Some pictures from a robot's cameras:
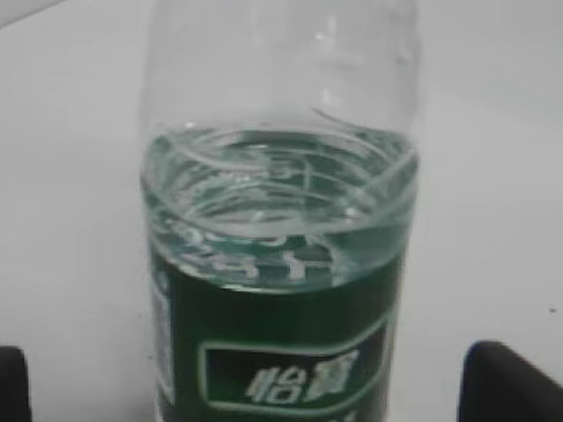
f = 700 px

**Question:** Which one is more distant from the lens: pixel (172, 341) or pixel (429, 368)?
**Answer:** Pixel (429, 368)

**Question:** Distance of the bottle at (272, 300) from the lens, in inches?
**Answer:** 5.3 inches

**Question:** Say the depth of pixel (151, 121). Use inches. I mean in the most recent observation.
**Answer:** 15.1 inches

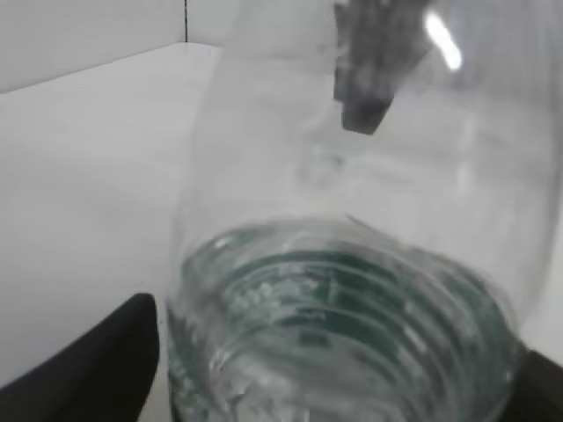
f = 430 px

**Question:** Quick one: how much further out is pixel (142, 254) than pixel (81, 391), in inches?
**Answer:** 6.4 inches

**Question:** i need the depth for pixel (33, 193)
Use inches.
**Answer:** 10.9 inches

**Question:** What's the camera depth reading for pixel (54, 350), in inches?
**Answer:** 7.1 inches

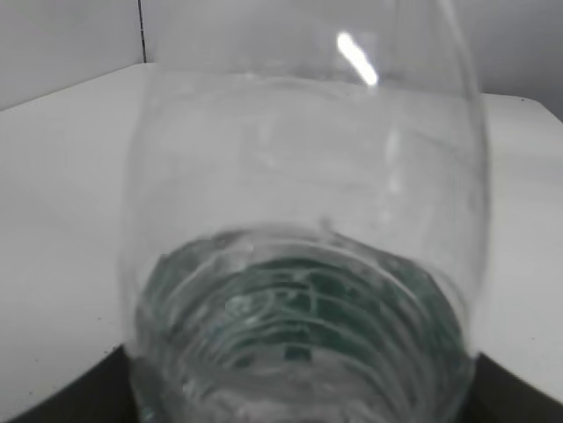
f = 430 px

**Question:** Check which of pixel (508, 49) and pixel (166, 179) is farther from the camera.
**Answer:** Pixel (508, 49)

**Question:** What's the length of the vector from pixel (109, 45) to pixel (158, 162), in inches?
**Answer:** 12.0 inches

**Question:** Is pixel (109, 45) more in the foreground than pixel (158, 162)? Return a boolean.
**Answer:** False

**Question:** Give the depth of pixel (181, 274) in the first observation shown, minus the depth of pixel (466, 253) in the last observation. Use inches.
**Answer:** -5.0 inches

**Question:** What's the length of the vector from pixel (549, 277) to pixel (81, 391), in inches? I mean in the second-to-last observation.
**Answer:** 10.1 inches

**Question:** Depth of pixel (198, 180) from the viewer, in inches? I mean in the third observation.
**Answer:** 13.4 inches

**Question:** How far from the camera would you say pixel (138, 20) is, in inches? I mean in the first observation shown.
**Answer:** 20.8 inches

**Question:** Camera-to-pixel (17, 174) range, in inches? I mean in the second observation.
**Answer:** 11.5 inches

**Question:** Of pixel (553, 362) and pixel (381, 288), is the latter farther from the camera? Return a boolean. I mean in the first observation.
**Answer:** False

